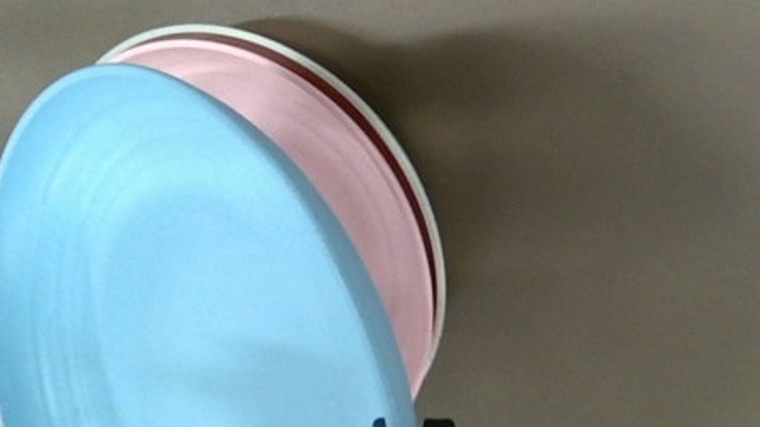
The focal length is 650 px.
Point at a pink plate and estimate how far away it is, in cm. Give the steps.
Location: (293, 98)
Edges: (180, 26), (443, 305)
Size in the image = √((443 − 180)² + (305 − 26)²) = 383 px
Physical size ≈ 15.6 cm
Depth = focal length × physical size / size in the image = 650 × 15.6 / 383 = 26.5 cm
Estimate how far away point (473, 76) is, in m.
0.256
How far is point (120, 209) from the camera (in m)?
0.214
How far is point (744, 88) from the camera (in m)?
0.229
